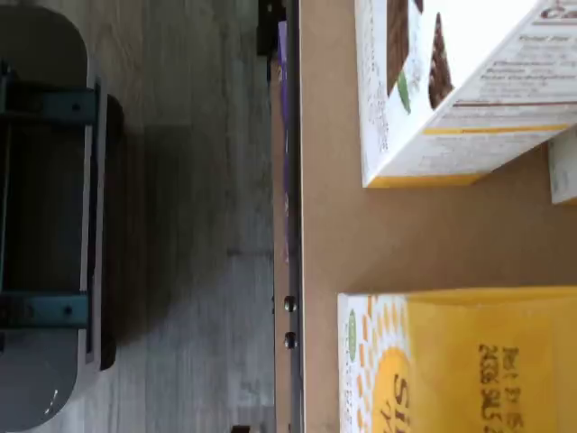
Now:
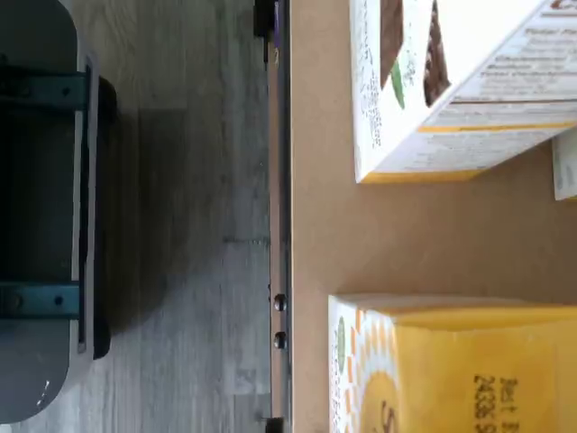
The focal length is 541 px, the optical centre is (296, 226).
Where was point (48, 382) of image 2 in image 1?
[56, 392]
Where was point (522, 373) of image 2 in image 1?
[522, 344]
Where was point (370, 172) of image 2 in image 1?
[376, 176]
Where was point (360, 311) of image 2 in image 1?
[371, 298]
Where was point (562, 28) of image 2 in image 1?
[551, 35]
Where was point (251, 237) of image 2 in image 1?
[255, 251]
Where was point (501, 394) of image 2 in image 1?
[504, 362]
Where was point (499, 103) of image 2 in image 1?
[497, 105]
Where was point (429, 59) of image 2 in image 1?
[433, 66]
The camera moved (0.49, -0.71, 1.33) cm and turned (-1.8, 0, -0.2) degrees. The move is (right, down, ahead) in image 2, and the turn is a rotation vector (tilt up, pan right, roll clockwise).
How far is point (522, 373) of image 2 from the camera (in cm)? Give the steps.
Same point in image 1: (522, 344)
Lens distortion: small
With the camera's turn undone = (522, 344) rotated by (1.8, 0, 0.2) degrees = (520, 327)
Disparity in y = 327 - 373 = -46 px
Pixels from centre = 327 - 226 = 101 px
Depth = (focal length * move down - pixels from centre * move ahead) / disparity = (541 * (-0.71) - 101 * 1.33) / (-46) = (-384.11 - 134.33) / (-46) = -518.44 / (-46) = 11.3 cm
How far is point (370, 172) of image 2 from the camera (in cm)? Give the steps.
Same point in image 1: (376, 176)
Lens distortion: small
With the camera's turn undone = (376, 176) rotated by (1.8, 0, 0.2) degrees = (376, 159)
Disparity in y = 159 - 172 = -13 px
Pixels from centre = 159 - 226 = -67 px
Depth = (focal length * move down - pixels from centre * move ahead) / disparity = (541 * (-0.71) - (-67) * 1.33) / (-13) = (-384.11 - (-89.11)) / (-13) = -295 / (-13) = 22.7 cm
